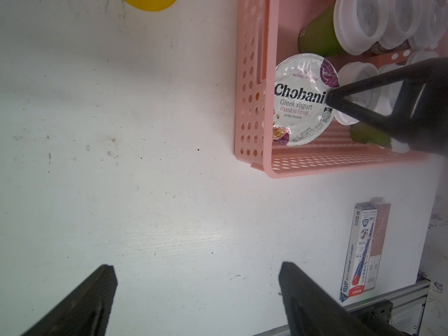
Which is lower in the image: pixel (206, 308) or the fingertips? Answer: Pixel (206, 308).
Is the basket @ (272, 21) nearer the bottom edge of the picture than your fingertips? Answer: No.
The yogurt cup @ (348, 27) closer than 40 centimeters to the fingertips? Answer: Yes.
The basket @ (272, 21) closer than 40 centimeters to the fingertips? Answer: Yes.
